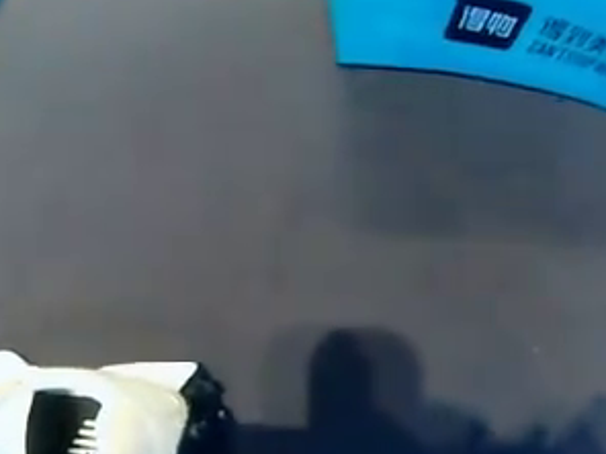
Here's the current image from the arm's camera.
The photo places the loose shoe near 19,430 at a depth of 17 centimeters.
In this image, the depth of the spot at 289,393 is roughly 26 centimeters.
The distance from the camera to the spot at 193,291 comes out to 28 centimeters.
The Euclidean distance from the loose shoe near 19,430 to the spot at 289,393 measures 17 centimeters.
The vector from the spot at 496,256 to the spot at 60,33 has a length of 45 centimeters.
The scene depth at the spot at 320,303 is 28 centimeters.
